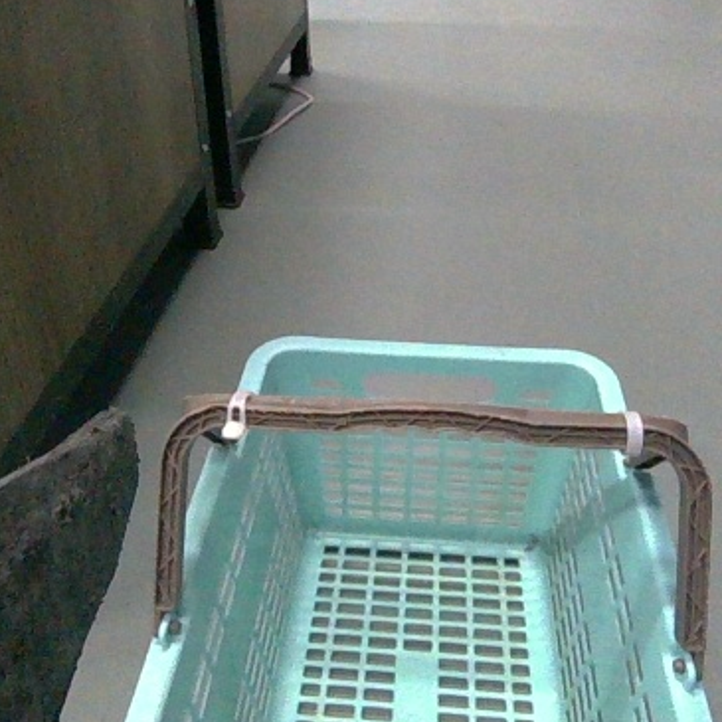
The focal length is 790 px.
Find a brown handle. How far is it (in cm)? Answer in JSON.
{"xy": [554, 430], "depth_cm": 38.6}
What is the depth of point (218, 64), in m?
1.098
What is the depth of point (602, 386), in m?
0.589
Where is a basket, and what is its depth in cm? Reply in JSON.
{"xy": [396, 558], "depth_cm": 67.4}
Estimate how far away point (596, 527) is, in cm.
54.7
